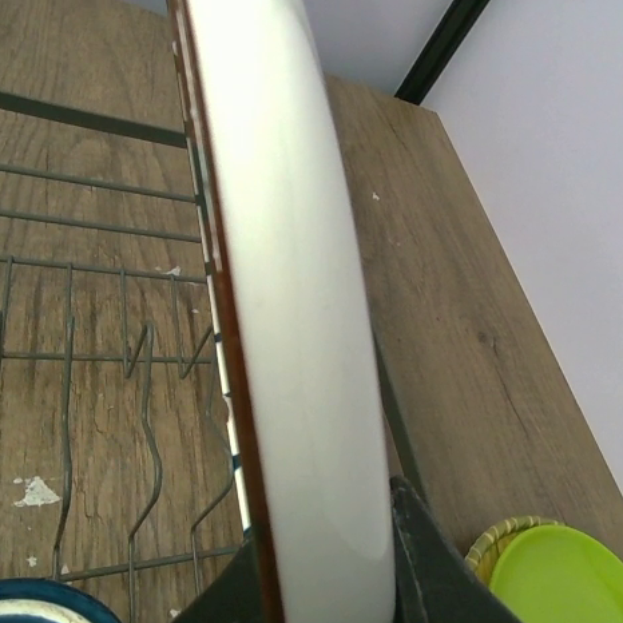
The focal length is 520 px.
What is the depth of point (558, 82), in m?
0.553
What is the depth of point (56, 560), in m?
0.237
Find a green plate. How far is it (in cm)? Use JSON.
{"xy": [563, 583], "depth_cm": 34.3}
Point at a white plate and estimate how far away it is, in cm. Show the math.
Pixel: (278, 238)
Edges: (220, 327), (366, 306)
Apparent span = √((366 - 220)² + (327 - 306)²) = 148 px
Real span ≈ 1.6 cm
Depth = focal length · real span / apparent span = 520 · 1.6 / 148 = 5.6 cm
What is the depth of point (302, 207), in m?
0.054
